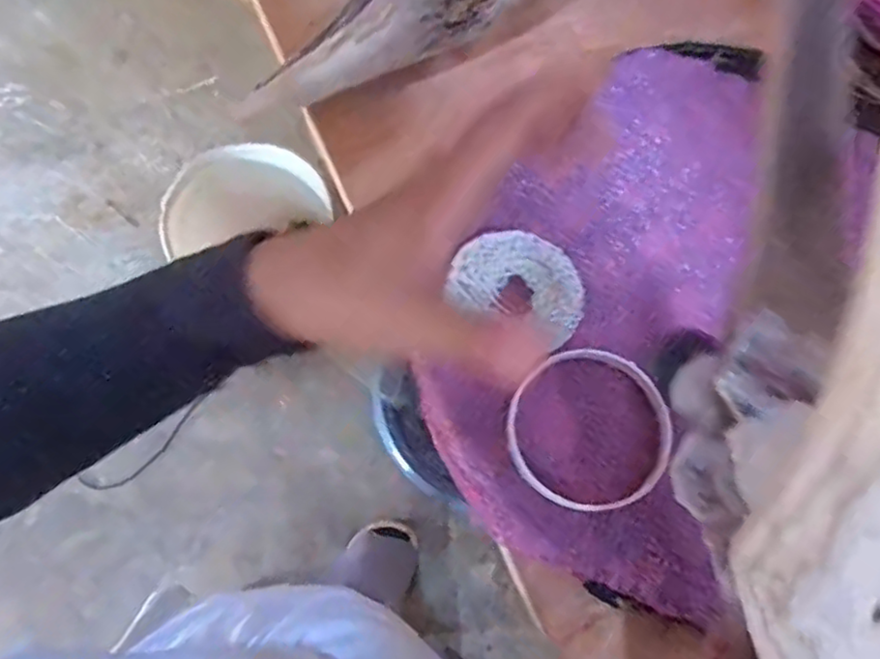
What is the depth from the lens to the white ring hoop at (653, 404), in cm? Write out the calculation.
Edges: (505, 430), (673, 430)
Real span across the view ≈ 9.3 cm
Span in pixels = 673 - 505 = 168 px
Focal length ≈ 660 px
Depth = focal length × real span / span in pixels = 660 × 9.3 / 168 = 36.5 cm
